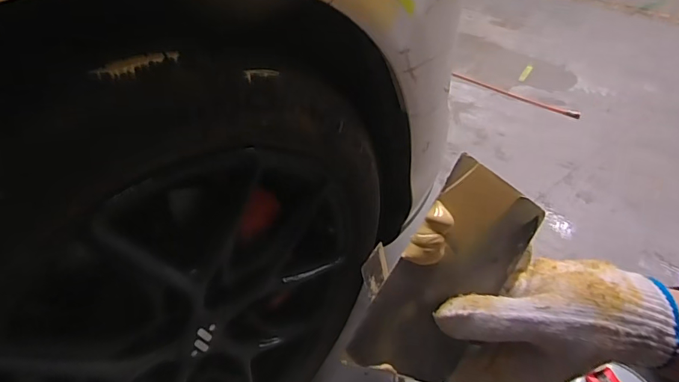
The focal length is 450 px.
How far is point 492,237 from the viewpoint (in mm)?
280

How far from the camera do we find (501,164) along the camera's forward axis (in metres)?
1.64

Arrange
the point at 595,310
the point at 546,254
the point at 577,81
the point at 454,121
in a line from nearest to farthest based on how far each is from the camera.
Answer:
the point at 595,310
the point at 546,254
the point at 454,121
the point at 577,81

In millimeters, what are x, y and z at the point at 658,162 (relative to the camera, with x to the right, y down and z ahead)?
(1251, -113, 1736)

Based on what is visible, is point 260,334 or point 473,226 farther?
point 260,334

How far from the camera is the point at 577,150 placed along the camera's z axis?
69.52 inches

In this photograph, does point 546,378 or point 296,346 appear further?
point 296,346

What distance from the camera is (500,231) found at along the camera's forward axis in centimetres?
28.0

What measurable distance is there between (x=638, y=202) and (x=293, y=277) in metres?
1.36

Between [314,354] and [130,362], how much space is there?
386 mm

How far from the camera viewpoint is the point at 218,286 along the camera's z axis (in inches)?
22.56

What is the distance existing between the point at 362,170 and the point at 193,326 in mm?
307

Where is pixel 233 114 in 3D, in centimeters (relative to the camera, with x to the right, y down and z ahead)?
(-10.3, -7.4, 44.4)

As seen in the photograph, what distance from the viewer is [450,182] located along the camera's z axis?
0.27m

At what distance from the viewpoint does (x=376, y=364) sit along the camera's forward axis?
27.0 centimetres

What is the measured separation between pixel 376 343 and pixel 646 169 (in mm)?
1826

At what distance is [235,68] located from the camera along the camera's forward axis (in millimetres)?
441

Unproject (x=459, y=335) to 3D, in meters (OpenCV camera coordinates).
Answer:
(0.072, 0.087, 0.268)

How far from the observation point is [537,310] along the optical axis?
10.29 inches

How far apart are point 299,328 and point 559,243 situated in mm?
966

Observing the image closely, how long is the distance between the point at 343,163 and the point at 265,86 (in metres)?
0.19

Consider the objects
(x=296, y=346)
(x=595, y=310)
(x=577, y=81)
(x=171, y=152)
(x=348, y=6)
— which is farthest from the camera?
(x=577, y=81)

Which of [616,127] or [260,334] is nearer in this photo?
[260,334]
